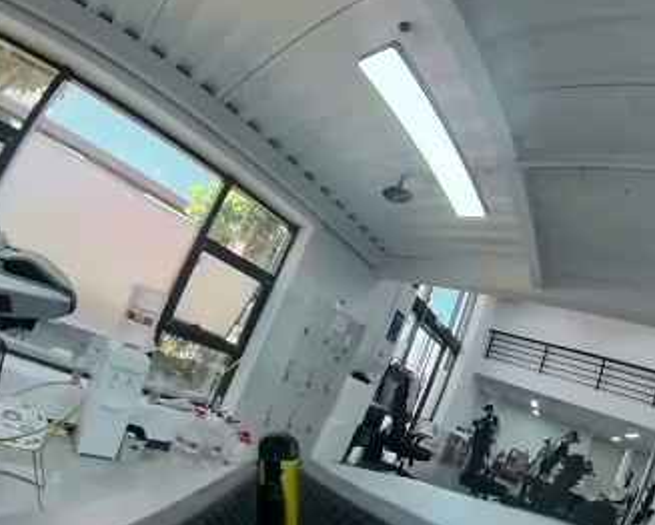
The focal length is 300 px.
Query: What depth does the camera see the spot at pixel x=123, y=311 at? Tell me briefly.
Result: The spot at pixel x=123, y=311 appears at a camera distance of 9.6 ft.
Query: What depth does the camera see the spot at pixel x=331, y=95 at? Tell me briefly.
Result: The spot at pixel x=331, y=95 appears at a camera distance of 8.4 ft.
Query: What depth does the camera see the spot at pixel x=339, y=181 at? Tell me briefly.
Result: The spot at pixel x=339, y=181 appears at a camera distance of 12.5 ft.
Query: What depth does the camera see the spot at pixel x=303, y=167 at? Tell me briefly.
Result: The spot at pixel x=303, y=167 appears at a camera distance of 12.4 ft.
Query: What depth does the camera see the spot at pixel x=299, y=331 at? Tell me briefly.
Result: The spot at pixel x=299, y=331 appears at a camera distance of 11.4 ft.
